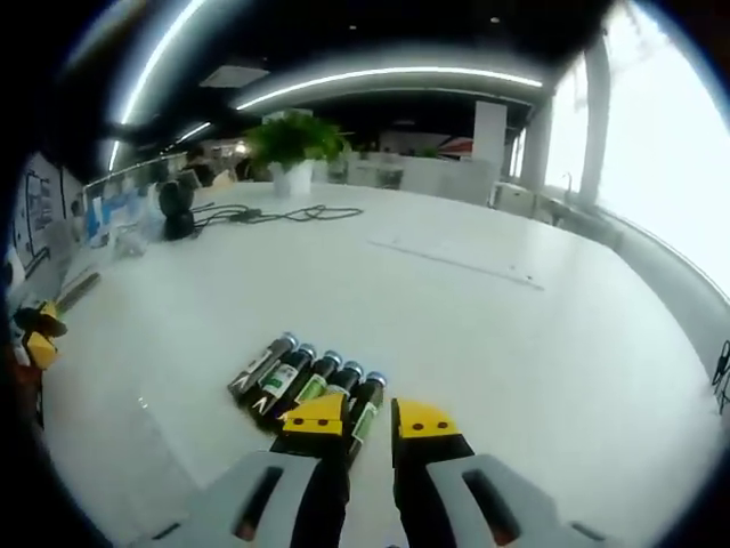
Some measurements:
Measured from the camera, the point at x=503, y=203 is 243.3 cm away.
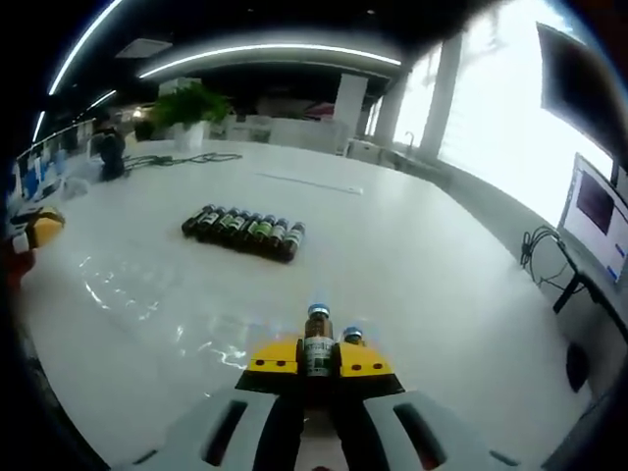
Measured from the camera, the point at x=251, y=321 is 15.1 cm away.
